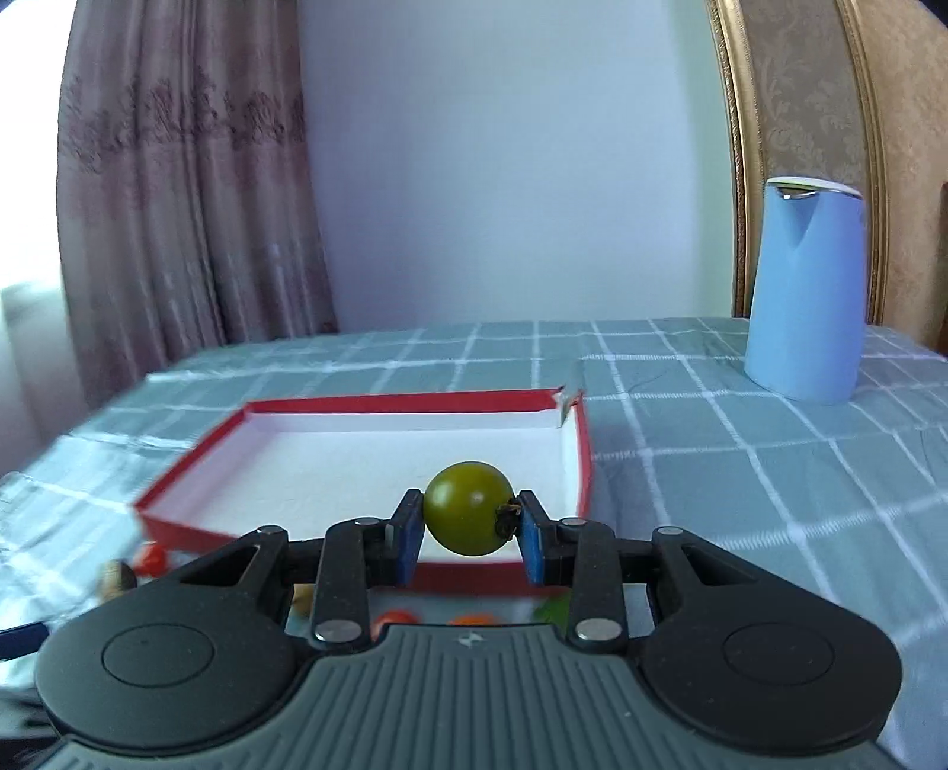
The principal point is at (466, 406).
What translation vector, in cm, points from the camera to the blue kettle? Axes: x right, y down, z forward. 34.3, -8.6, 34.6
